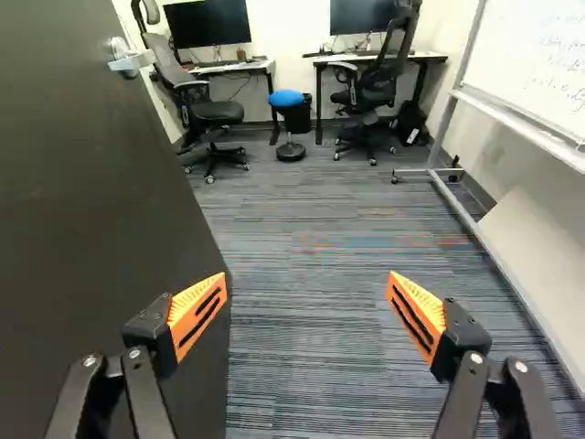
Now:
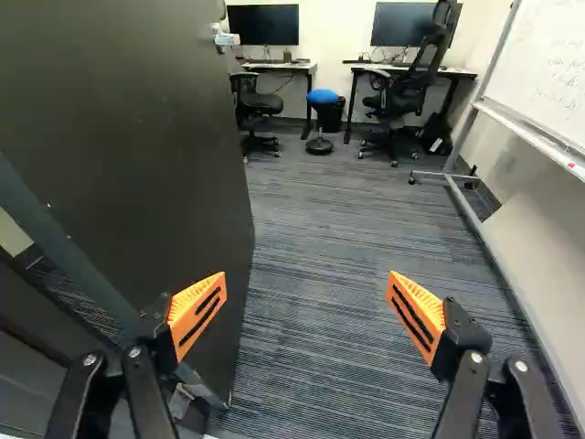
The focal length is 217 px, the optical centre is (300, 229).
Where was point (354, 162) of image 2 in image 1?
[330, 165]
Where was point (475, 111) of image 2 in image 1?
[454, 99]
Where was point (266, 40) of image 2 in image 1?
[214, 40]
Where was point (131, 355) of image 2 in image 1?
on the gripper
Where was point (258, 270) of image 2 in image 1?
[238, 324]
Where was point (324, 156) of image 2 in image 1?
[297, 163]
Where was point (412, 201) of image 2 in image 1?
[399, 205]
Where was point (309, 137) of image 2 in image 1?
[278, 142]
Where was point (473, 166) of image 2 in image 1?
[455, 157]
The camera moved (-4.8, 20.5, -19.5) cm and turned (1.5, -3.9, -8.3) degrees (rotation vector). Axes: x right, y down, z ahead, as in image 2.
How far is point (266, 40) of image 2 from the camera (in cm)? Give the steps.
In image 1: (214, 40)
Lens distortion: small
With the camera's turn undone = (214, 40) rotated by (-1.5, 3.9, 8.3) degrees = (259, 44)
Shift in x = 259 − 266 = -7 px, too small to triangulate
Estimated depth ≈ 254.1 cm
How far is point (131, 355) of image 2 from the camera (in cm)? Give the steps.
In image 1: it moves with the camera, so can't triangulate
Estimated depth ≈ 10.1 cm
